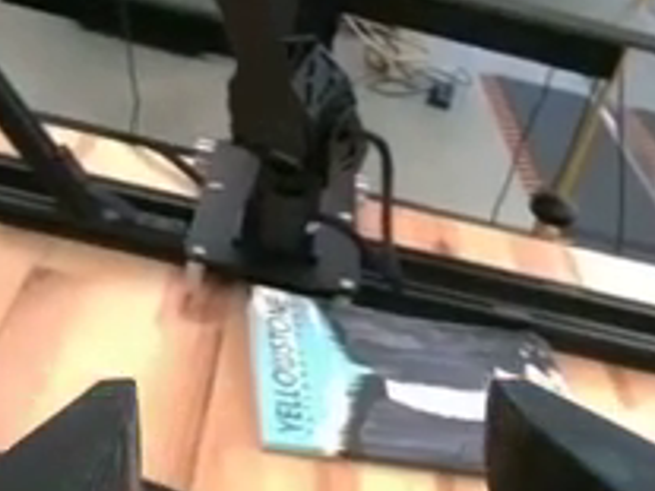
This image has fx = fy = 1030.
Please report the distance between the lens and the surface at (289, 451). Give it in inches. about 23.6 in
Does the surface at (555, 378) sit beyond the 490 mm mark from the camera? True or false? true
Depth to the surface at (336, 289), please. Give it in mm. about 752 mm
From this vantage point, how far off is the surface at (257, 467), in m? about 0.583 m
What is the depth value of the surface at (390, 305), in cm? about 77.4 cm
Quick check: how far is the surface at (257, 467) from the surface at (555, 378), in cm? about 25.1 cm
